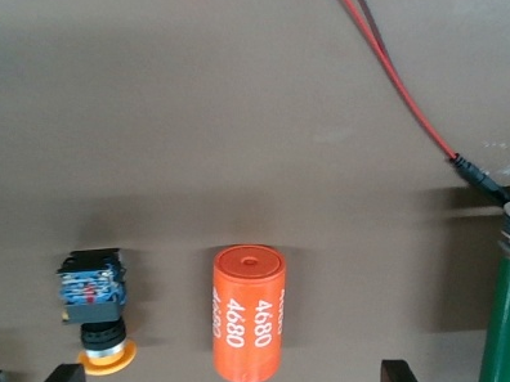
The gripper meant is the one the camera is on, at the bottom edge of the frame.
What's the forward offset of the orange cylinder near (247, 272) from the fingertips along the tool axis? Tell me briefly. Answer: 14.2 cm or so.
